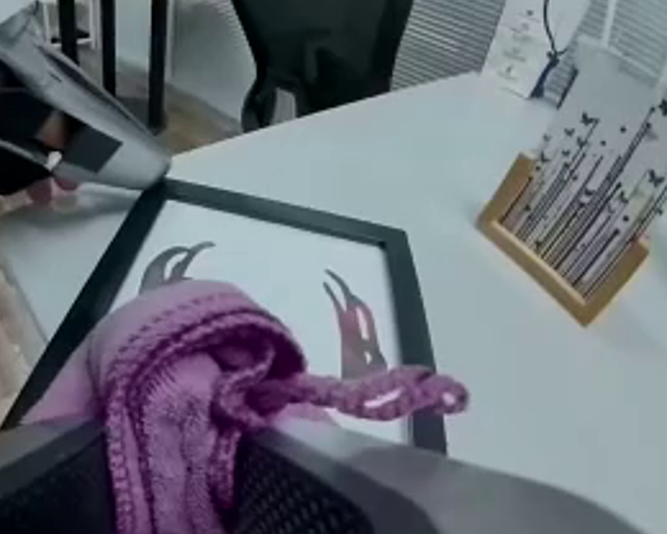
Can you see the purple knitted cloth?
yes

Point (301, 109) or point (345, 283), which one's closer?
point (345, 283)

